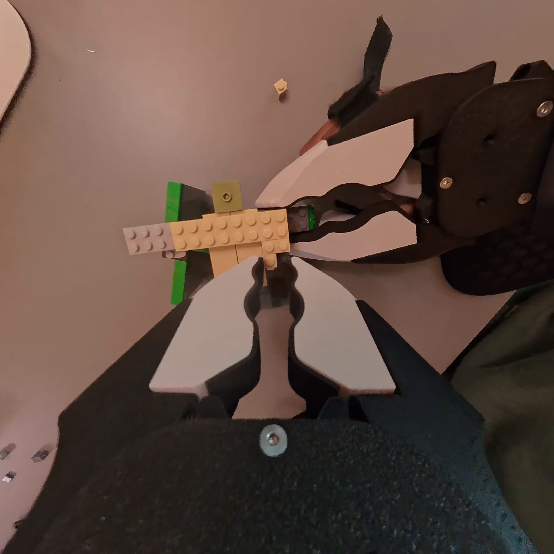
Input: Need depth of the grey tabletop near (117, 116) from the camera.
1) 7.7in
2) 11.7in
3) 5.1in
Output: 1) 7.7in
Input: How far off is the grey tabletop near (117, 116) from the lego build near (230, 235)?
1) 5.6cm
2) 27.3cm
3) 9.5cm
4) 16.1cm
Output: 4) 16.1cm
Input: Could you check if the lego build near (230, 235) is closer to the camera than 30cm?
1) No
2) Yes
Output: 2) Yes
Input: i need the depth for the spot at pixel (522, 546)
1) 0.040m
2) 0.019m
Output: 1) 0.040m
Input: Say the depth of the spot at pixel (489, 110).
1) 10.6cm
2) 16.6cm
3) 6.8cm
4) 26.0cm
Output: 1) 10.6cm
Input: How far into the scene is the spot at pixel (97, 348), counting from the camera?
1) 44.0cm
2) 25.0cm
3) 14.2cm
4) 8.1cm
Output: 2) 25.0cm
